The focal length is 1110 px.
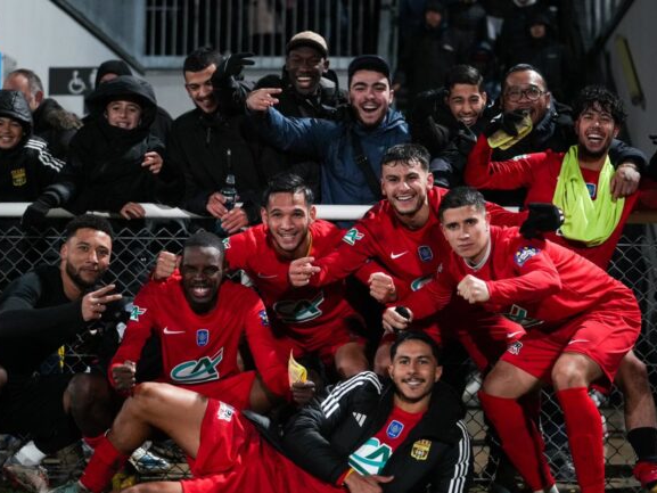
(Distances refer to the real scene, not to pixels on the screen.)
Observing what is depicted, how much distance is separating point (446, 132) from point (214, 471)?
2.52 m

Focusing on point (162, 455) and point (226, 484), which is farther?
point (162, 455)

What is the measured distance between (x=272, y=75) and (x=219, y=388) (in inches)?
91.8

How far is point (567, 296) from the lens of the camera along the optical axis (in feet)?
18.1

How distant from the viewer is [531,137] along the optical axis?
6637mm

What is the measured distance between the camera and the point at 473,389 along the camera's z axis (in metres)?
7.51

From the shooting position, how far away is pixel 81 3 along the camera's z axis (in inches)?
484

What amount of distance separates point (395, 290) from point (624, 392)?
4.27ft

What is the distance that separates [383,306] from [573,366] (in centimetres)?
132

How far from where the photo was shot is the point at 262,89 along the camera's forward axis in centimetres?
647

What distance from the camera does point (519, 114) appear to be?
19.4ft

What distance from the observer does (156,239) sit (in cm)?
630

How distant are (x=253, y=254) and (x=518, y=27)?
19.9 feet

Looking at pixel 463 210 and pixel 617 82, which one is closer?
pixel 463 210

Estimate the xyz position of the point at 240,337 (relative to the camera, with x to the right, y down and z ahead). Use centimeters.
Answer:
(-46, 48, 584)

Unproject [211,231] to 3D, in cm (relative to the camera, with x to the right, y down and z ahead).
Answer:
(-69, -9, 654)

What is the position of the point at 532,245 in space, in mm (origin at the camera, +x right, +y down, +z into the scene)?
(1014, -6, 5516)

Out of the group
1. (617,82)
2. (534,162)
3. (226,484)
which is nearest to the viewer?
(226,484)

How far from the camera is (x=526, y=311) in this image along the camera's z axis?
5.55 metres

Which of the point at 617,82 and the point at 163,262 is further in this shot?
the point at 617,82

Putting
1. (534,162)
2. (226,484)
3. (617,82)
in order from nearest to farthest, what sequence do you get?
1. (226,484)
2. (534,162)
3. (617,82)

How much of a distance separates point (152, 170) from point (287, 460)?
207 cm

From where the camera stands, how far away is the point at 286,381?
18.4ft
